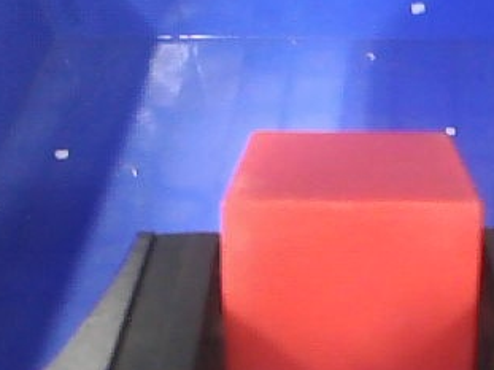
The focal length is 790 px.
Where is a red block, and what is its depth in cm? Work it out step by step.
Location: (353, 229)
Opposite edges: (222, 281), (478, 283)
Size in the image = √((478 − 222)² + (283 − 281)²) = 256 px
Actual size ≈ 3.5 cm
Depth = focal length × actual size ÷ size in the image = 790 × 3.5 ÷ 256 = 10.8 cm
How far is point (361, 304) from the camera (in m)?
0.107
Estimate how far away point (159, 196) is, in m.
0.417
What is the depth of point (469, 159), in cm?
42.4
